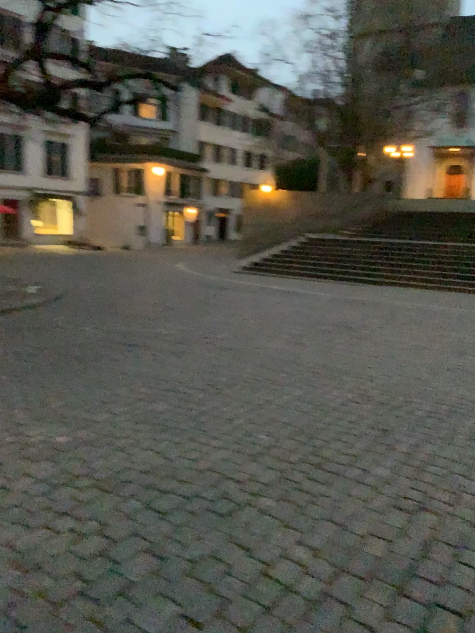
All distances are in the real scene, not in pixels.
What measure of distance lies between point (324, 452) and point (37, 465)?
173cm

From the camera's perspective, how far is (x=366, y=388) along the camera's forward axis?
4.80 metres

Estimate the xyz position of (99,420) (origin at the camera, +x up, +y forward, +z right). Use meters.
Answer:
(-0.79, 3.77, -0.98)

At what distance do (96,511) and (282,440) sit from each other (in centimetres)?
142

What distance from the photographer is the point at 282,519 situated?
2.54 metres

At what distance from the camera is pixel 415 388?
484 cm

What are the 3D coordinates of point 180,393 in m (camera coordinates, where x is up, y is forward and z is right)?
(-0.71, 4.51, -0.48)

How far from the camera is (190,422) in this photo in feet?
12.5

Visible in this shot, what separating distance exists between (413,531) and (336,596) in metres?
0.64

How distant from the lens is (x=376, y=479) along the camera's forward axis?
2992 millimetres

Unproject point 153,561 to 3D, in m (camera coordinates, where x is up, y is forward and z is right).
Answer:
(-1.03, 2.17, -0.34)

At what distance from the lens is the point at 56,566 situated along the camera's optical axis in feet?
6.96

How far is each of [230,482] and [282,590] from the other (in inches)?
35.9

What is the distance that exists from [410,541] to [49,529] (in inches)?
64.1

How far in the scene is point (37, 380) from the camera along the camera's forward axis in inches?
182

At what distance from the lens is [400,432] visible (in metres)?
3.75

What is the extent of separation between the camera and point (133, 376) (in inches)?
194
